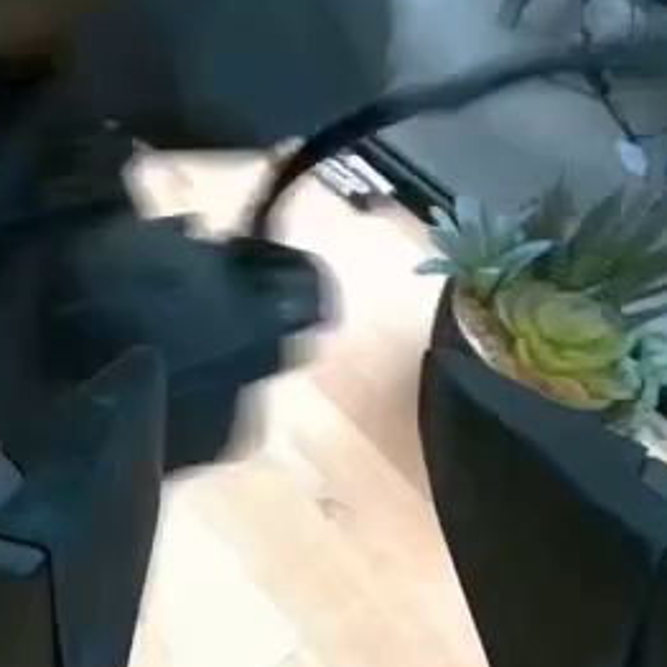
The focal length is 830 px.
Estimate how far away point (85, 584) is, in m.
0.07
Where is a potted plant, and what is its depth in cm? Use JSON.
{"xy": [561, 273], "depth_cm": 38.6}
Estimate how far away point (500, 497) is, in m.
0.08
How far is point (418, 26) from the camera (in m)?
2.68
